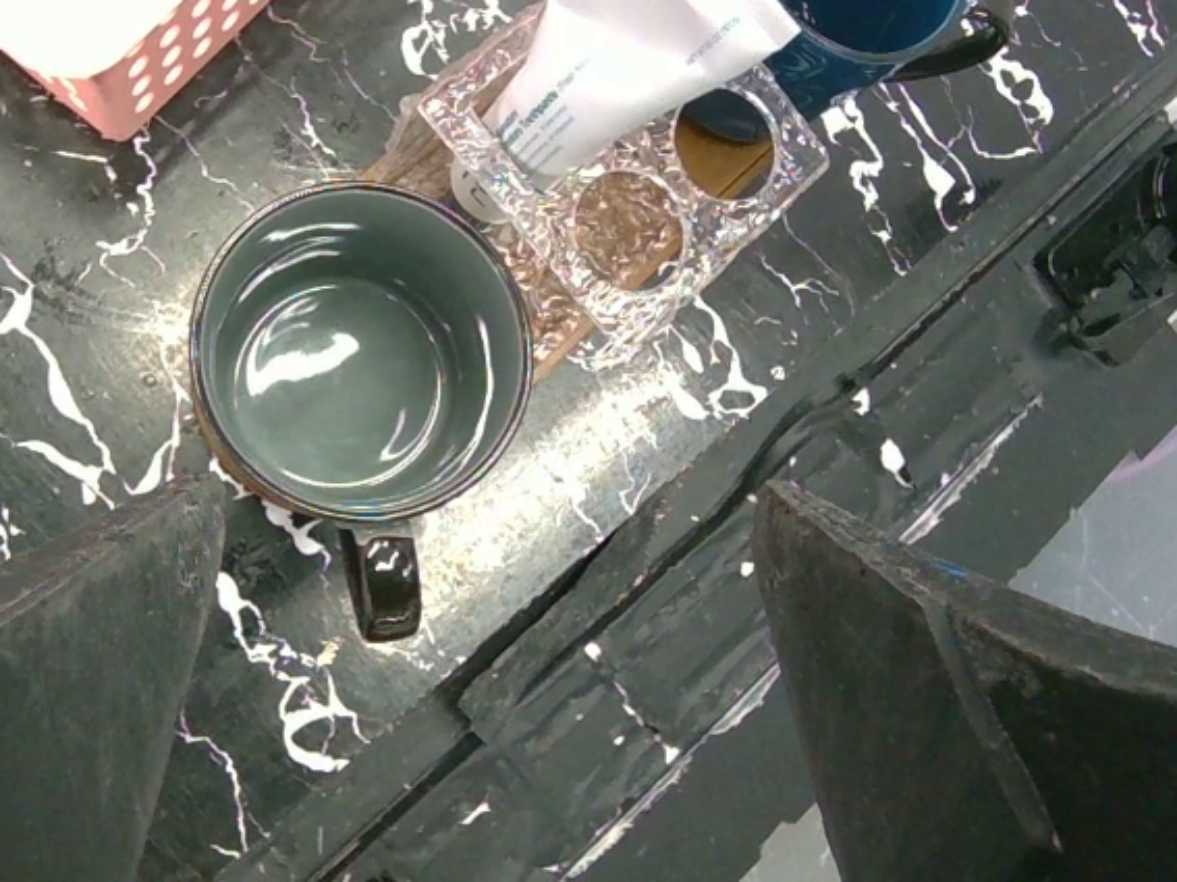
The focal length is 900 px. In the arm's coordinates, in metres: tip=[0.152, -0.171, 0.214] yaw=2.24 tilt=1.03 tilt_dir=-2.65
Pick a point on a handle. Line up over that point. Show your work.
Handle: pixel (382, 555)
Spot straight below the gripper: (392, 502)
Offset right in the image ≈ -0.001 m
Offset up in the image ≈ -0.014 m
Image right, in the arm's axes = (cos(yaw), sin(yaw)) = (cos(2.24), sin(2.24)) = (-0.620, 0.784)
Image up, in the arm's axes = (-sin(yaw), cos(yaw)) = (-0.784, -0.620)
Move = offset right × image right + offset up × image up = -0.001 × (-0.620, 0.784) + (-0.014) × (-0.784, -0.620) = (0.012, 0.008) m
New position = tip + move = (0.152, -0.171) + (0.012, 0.008) = (0.164, -0.163) m
Distance to move = √(0.012² + 0.008²) = 0.014 m
Lined up before the move (within 0.02 m)? 0.014 < 0.02, so yes
